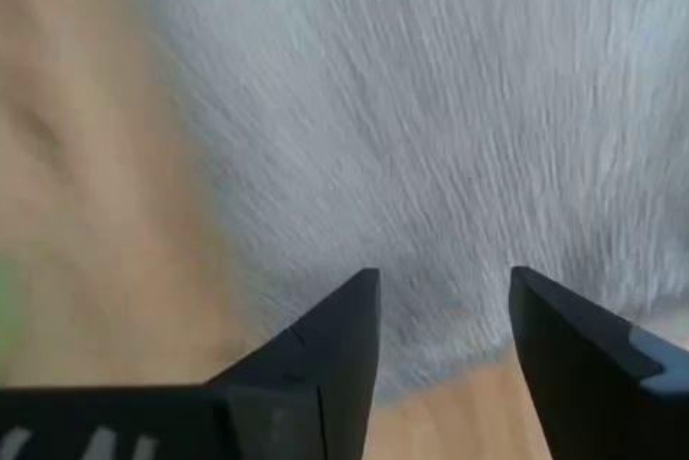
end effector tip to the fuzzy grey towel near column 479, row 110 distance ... 4.5 cm
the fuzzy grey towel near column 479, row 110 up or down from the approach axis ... up
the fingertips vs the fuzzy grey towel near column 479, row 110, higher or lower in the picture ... lower
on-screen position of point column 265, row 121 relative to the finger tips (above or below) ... above
